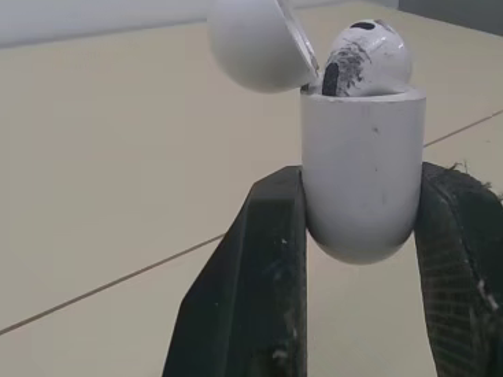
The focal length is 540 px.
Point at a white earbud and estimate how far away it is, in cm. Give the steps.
Position in the image: (369, 56)
Edges: (329, 58), (410, 58)
Span in pixels = 410 − 329 = 81 px
Actual span ≈ 1.3 cm
Depth = focal length × actual span ÷ span in pixels = 540 × 1.3 ÷ 81 = 8.7 cm
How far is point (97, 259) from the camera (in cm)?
25.4
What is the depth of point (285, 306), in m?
0.06
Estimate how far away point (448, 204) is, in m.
0.08
